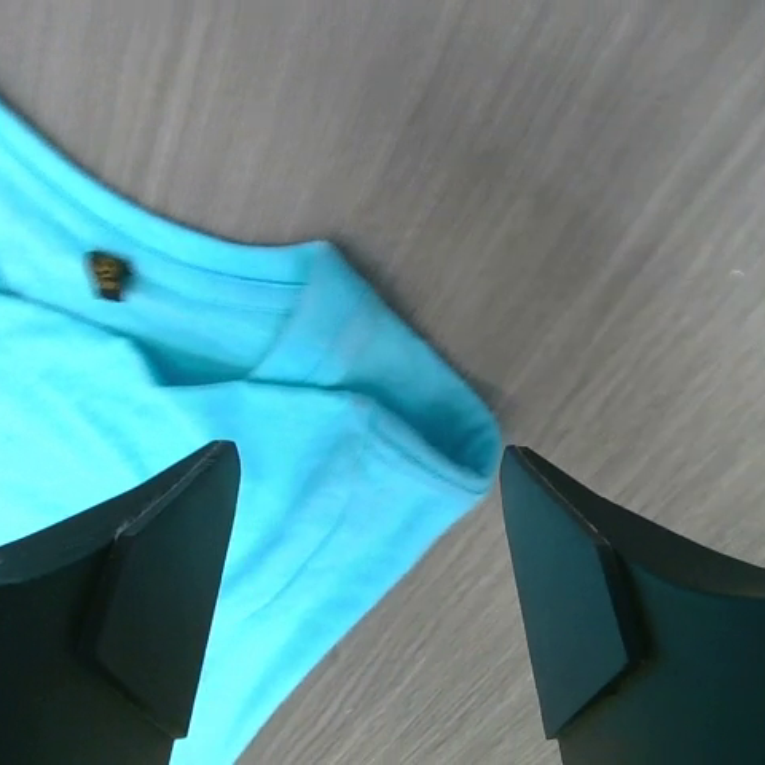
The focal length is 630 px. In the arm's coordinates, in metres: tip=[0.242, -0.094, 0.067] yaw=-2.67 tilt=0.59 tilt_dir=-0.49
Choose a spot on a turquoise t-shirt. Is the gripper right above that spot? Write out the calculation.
Turquoise t-shirt: at (29, 397)
Spot straight below the gripper: (430, 374)
Error right in the picture ≈ -0.179 m
Error up in the picture ≈ -0.038 m
Picture right, in the arm's axes = (cos(yaw), sin(yaw)) = (cos(-2.67), sin(-2.67)) = (-0.891, -0.454)
Picture up, in the arm's axes = (-sin(yaw), cos(yaw)) = (0.454, -0.891)
Move = error right · picture right + error up · picture up = -0.179 · (-0.891, -0.454) + (-0.038) · (0.454, -0.891) = (0.142, 0.115) m
Goal = tip + move = (0.242, -0.094) + (0.142, 0.115) = (0.384, 0.021) m
Length of the move = √(0.142² + 0.115²) = 0.183 m
Lined up (within 0.02 m)? 0.183 ≥ 0.02, so no
